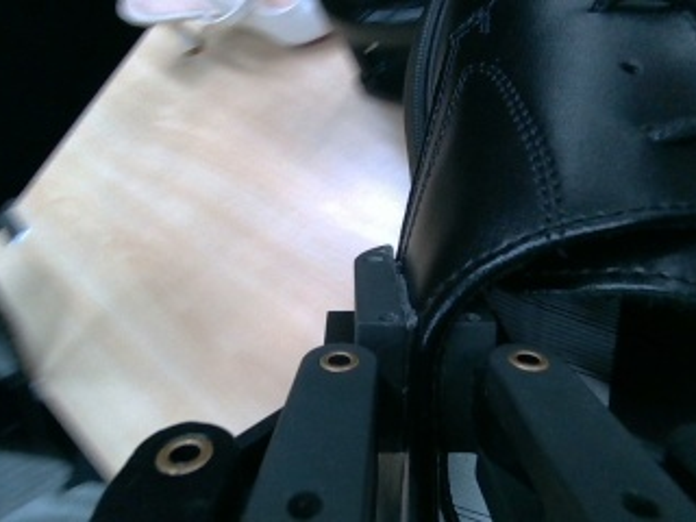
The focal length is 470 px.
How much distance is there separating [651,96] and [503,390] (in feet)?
0.213

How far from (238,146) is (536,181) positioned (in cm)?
36.1

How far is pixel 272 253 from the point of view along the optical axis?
1.191 ft

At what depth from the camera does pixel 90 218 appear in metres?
0.450

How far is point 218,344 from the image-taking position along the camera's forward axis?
1.166 ft

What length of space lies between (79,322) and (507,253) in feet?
1.395

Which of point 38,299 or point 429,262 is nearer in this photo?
point 429,262

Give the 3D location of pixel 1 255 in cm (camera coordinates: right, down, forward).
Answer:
(-34.4, -0.5, 48.0)

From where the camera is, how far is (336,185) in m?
0.361

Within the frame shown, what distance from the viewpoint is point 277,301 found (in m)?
0.348

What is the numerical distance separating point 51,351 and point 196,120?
0.239m

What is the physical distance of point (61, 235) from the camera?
45.7cm

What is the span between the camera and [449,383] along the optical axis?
0.083m

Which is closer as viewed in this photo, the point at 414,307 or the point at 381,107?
the point at 414,307

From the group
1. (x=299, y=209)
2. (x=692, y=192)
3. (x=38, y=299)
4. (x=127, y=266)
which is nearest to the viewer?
(x=692, y=192)

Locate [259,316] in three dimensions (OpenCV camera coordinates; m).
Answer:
(-0.064, 0.041, 0.350)

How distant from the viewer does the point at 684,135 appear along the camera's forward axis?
8.3 cm

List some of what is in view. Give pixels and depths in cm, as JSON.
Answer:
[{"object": "black shoe", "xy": [579, 164], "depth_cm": 8.3}]
